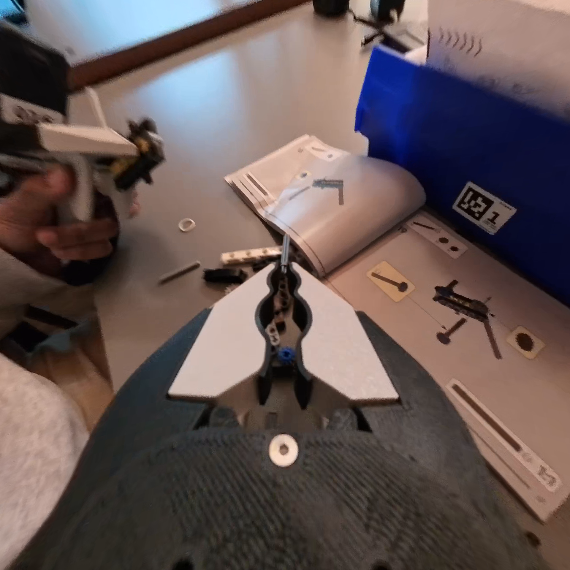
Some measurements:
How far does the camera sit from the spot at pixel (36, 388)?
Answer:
Somewhere near 18.7 centimeters.
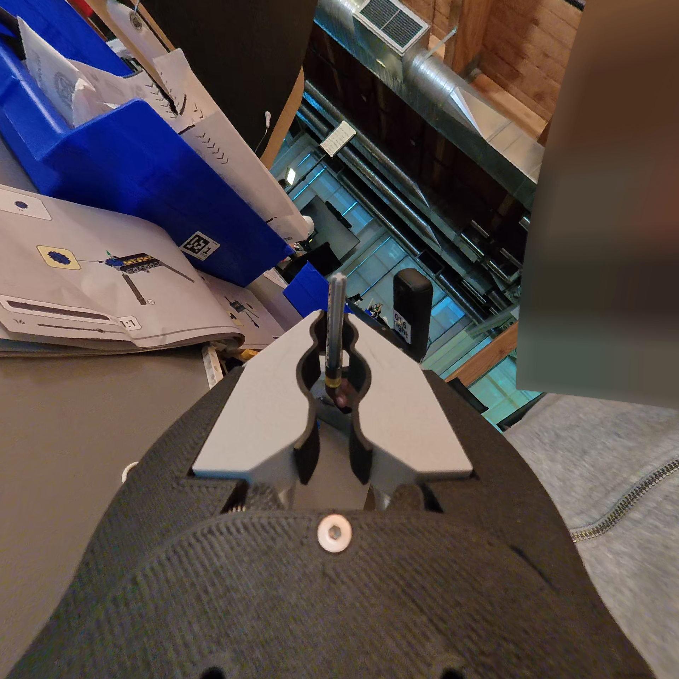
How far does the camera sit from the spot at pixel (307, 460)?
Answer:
Somewhere near 7.3 centimeters.
